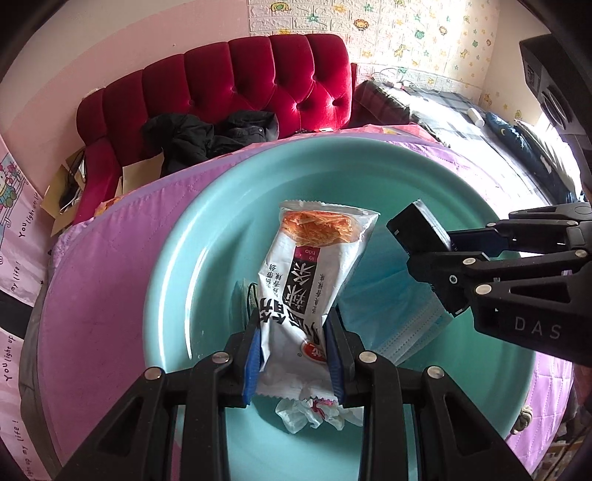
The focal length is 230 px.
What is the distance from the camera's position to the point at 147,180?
27.17 inches

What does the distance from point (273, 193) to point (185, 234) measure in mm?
79

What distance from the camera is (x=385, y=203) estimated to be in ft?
0.638

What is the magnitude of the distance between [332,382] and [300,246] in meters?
0.077

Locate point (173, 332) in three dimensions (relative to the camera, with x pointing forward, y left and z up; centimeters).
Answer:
(10.8, 6.5, -4.2)

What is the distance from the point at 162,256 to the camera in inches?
4.74

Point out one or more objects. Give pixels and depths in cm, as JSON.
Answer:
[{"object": "crumpled white wrapper", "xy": [315, 411], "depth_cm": 12.6}, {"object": "red tufted sofa", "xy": [236, 80], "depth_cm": 68.9}, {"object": "blue face mask", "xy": [403, 326], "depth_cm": 15.1}, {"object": "teal basin", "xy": [208, 229], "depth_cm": 14.4}, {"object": "white snack bag", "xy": [315, 266], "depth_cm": 12.5}, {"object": "black coat", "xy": [208, 133], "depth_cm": 67.7}]

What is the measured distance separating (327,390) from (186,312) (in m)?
0.090

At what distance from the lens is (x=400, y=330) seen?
15.0 cm

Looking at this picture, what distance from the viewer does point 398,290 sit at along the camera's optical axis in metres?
0.169

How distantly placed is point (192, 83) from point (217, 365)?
0.969m

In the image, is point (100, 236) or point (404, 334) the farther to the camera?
point (100, 236)

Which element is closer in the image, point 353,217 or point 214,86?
point 353,217

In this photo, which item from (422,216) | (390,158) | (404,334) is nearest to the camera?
(422,216)

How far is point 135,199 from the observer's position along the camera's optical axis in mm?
266

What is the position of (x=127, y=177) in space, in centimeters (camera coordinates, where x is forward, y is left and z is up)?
(69.0, 65.0, 31.2)

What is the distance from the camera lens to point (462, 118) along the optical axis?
0.886m

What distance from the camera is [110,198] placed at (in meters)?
0.619
